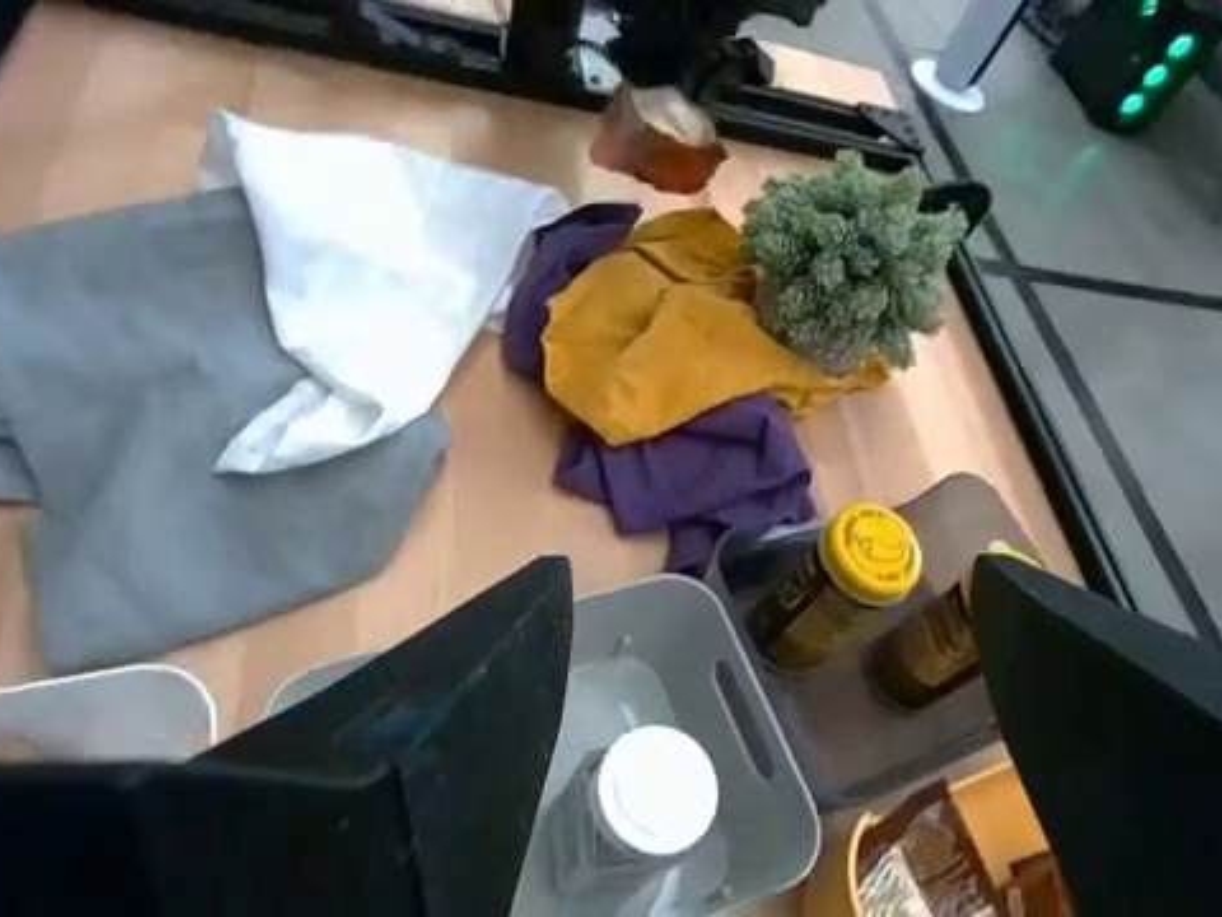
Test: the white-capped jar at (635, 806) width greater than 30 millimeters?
yes
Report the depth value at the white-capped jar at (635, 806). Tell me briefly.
The range from the camera to the white-capped jar at (635, 806) is 29.2 centimeters.
